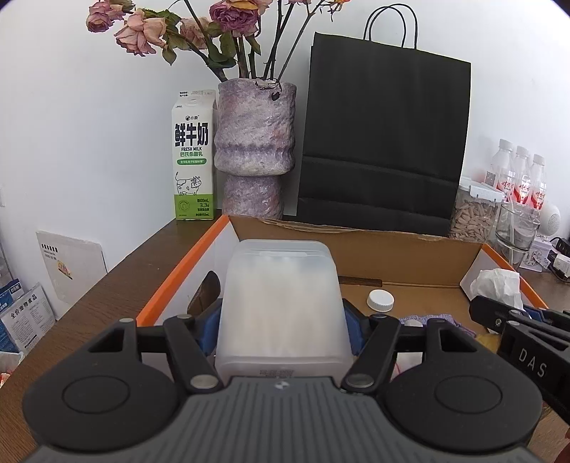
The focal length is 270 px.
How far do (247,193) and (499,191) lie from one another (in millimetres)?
442

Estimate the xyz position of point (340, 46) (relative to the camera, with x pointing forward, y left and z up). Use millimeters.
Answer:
(304, -83, 277)

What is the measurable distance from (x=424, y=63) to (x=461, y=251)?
0.897 feet

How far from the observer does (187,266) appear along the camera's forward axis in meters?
0.192

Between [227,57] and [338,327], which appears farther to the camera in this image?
[227,57]

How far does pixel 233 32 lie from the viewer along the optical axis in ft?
0.852

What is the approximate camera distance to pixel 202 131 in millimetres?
390

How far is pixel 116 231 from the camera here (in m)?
0.614

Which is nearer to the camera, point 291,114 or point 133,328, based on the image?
point 133,328

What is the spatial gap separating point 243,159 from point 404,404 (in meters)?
0.362

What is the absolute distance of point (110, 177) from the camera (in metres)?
0.551

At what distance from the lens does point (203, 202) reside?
0.440 m

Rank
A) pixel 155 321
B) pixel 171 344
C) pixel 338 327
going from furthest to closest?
pixel 155 321 > pixel 338 327 > pixel 171 344

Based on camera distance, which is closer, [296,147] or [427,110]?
[427,110]

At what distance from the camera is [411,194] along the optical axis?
36.4 cm

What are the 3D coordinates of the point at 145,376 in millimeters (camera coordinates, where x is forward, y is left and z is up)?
(55, 35, -35)

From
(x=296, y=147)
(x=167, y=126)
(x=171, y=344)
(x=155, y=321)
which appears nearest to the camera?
(x=171, y=344)

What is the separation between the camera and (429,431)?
37 millimetres

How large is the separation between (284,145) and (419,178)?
0.208 m

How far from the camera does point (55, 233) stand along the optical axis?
66.8 centimetres

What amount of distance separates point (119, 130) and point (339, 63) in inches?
19.65

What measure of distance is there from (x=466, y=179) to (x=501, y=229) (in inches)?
4.99

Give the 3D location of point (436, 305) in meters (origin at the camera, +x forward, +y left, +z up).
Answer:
(0.264, -0.178, -0.077)
